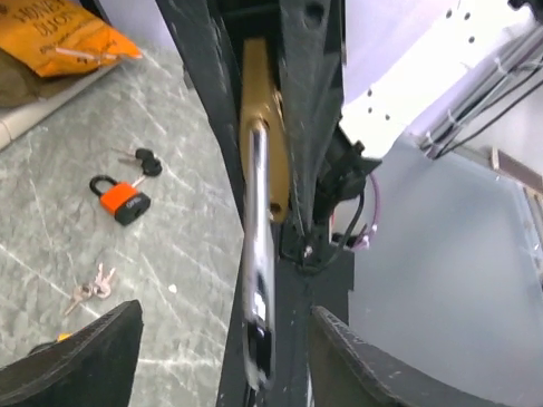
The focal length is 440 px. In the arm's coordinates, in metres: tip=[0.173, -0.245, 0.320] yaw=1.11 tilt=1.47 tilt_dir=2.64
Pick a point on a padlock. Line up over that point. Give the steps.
Padlock: pixel (123, 201)
Spot straight below the gripper: (224, 314)
Gap right in the picture ≈ -0.046 m
Gap up in the picture ≈ 0.268 m
Picture right, in the arm's axes = (cos(yaw), sin(yaw)) = (cos(1.11), sin(1.11)) = (0.445, 0.896)
Picture up, in the arm's axes = (-sin(yaw), cos(yaw)) = (-0.896, 0.445)
Move = gap right · picture right + gap up · picture up = -0.046 · (0.445, 0.896) + 0.268 · (-0.896, 0.445) = (-0.261, 0.078) m
Goal = tip + move = (0.173, -0.245) + (-0.261, 0.078) = (-0.088, -0.167) m
Distance to move = √((-0.261)² + 0.078²) = 0.272 m
Already lined up (within 0.02 m)? 0.272 ≥ 0.02, so no
